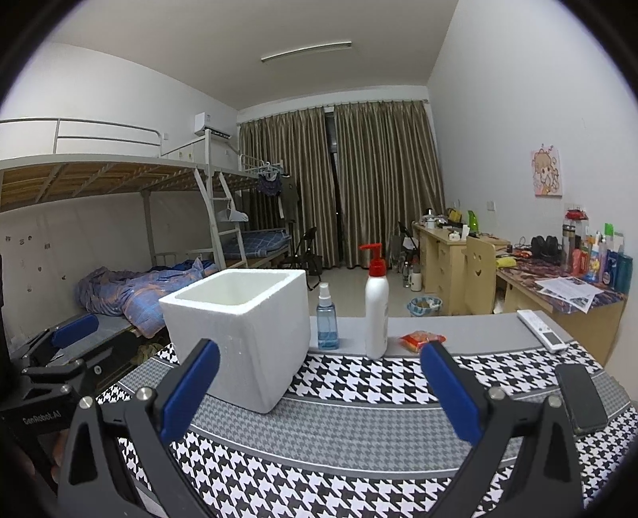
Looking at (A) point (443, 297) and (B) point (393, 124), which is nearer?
(A) point (443, 297)

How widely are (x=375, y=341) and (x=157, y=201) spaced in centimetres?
292.9

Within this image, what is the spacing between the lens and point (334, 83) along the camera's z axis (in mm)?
3148

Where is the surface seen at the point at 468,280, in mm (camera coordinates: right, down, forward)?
(841, 53, 1201)

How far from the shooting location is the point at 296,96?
3512mm

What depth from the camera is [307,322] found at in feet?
1.375

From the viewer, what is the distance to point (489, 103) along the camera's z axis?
4.406 feet

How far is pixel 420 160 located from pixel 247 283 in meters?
3.811

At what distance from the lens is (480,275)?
1.025 meters

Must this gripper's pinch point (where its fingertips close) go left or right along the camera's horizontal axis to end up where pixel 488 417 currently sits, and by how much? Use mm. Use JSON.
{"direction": "right", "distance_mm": 54}

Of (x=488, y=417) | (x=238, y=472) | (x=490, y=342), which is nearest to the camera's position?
(x=488, y=417)

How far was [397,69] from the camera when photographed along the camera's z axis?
2609mm

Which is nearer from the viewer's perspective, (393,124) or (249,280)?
(249,280)

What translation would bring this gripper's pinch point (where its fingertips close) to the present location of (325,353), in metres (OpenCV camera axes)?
(0.010, 0.119, 0.314)

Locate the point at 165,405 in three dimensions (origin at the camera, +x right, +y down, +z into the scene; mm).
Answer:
(-52, 45, 61)

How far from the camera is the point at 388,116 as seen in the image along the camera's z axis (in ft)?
10.645

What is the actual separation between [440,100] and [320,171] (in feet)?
7.361

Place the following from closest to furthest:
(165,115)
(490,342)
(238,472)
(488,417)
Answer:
(488,417) < (238,472) < (490,342) < (165,115)

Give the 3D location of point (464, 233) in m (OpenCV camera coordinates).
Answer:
(1.142, -0.297, 1.673)

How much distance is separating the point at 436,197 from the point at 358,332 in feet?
11.830

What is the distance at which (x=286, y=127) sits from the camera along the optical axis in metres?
3.642

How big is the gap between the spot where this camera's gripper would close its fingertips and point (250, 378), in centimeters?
19.4

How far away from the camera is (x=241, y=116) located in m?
3.768

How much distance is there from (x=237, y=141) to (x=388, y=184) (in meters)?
2.815

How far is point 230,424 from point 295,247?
390.4 cm

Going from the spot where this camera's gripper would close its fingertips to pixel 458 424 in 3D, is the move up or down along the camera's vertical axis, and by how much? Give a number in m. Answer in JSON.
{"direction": "down", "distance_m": 0.020}

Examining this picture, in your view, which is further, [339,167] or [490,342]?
[339,167]
